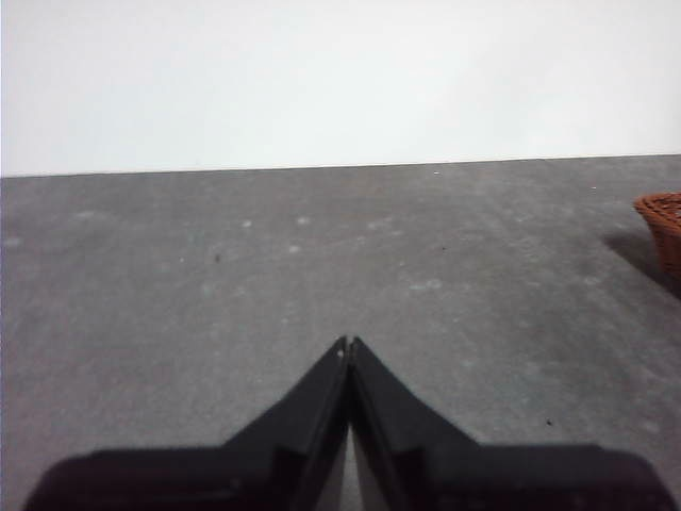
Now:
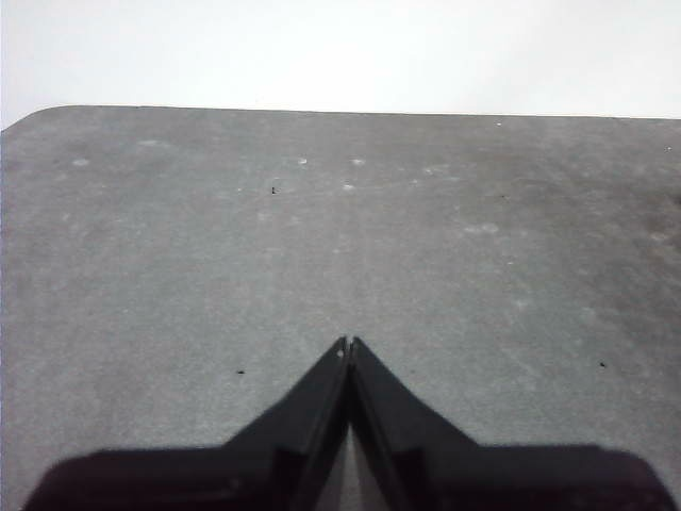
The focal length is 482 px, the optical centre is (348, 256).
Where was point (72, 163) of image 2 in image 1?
[4, 243]
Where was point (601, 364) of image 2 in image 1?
[548, 422]
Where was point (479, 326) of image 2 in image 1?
[430, 392]
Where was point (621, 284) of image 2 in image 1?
[560, 334]
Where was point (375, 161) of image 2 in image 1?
[319, 219]
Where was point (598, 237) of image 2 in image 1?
[535, 286]
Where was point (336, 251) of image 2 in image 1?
[285, 322]
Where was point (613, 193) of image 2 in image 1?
[546, 238]
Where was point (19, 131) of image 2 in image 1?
out of view
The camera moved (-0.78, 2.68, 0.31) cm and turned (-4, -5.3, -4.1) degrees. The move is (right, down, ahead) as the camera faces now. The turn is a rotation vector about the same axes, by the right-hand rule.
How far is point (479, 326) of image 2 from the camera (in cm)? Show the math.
Match in image 1: (430, 392)
Lens distortion: small
Without the rotation = (430, 392) rotated by (4, 5.3, 4.1) degrees = (466, 366)
Shift in y = 366 - 326 = 40 px
Pixels from centre = 366 - 256 = 110 px
Depth = (focal length · move down - pixels from centre · move ahead) / shift = (482 · 2.68 - 110 · 0.31) / 40 = (1291.76 - 34.1) / 40 = 1257.66 / 40 = 31.4 cm
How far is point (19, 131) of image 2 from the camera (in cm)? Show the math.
Match in image 1: out of view, so can't triangulate
Depth by eye ≈ 59.1 cm
